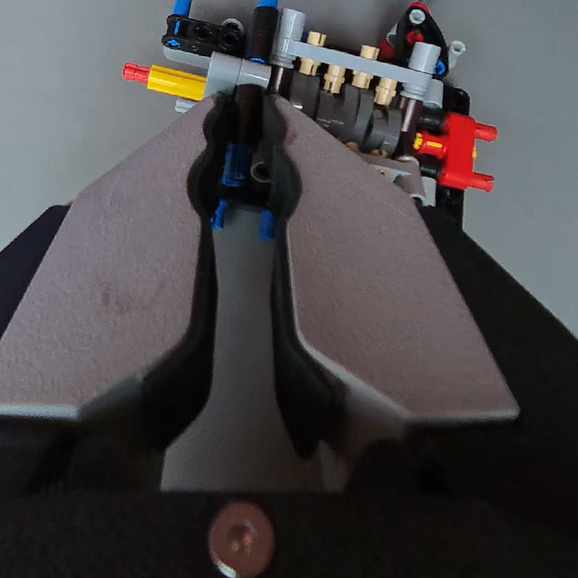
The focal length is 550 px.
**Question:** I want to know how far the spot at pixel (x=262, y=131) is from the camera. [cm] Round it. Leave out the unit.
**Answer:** 13

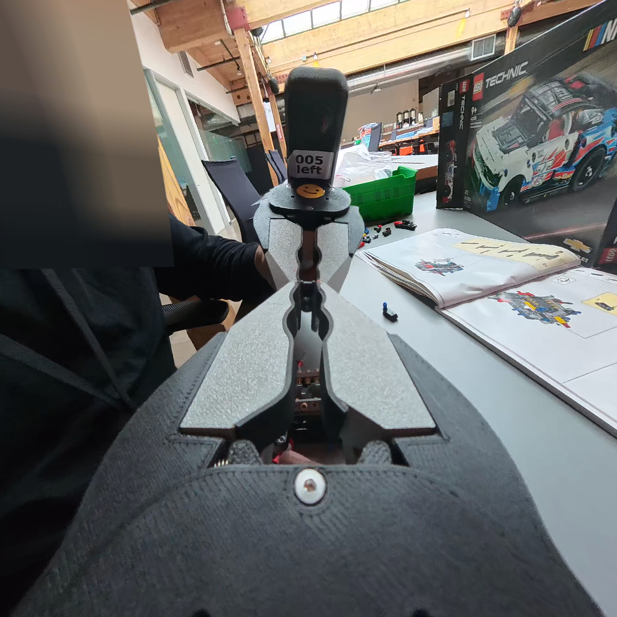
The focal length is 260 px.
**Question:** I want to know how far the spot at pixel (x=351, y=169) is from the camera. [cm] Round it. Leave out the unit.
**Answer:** 76

